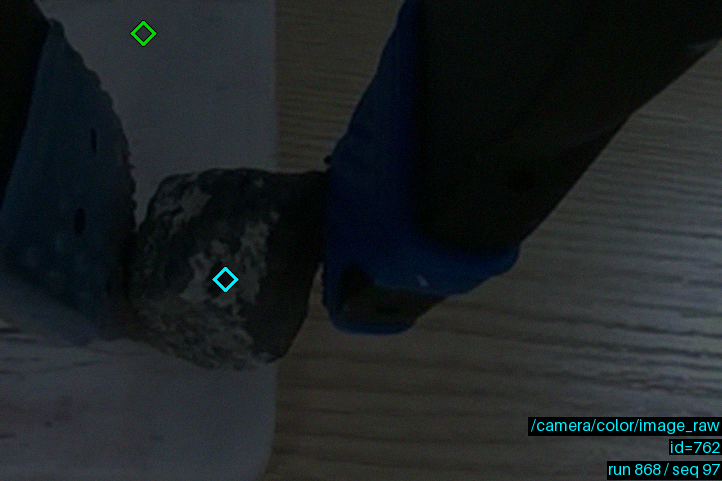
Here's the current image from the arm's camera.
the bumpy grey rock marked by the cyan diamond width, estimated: 23 millimetres
